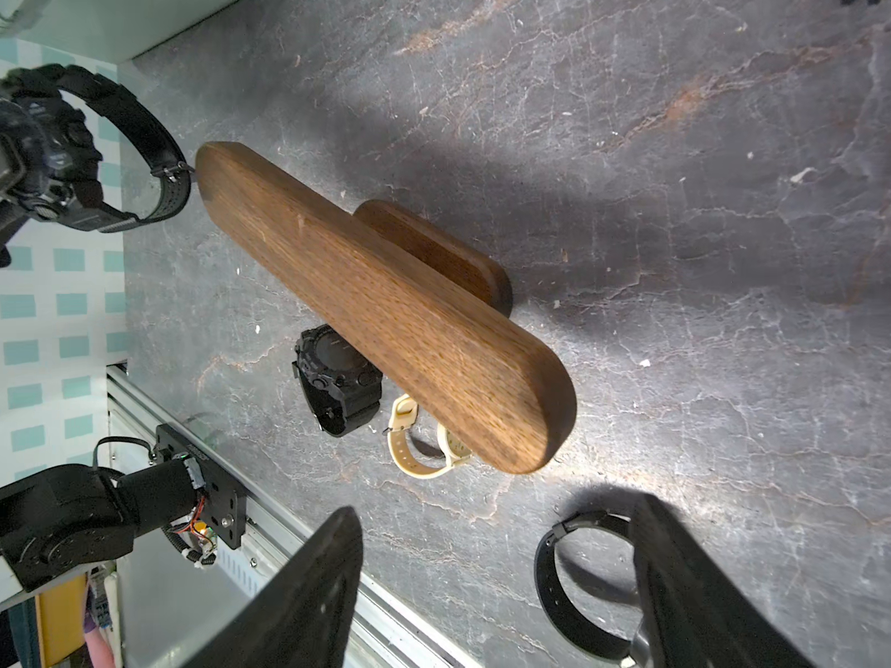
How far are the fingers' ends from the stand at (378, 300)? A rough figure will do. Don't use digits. Ten centimetres
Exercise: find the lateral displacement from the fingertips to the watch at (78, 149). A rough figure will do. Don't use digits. Left twenty centimetres
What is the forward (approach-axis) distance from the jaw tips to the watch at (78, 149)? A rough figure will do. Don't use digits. Thirteen centimetres
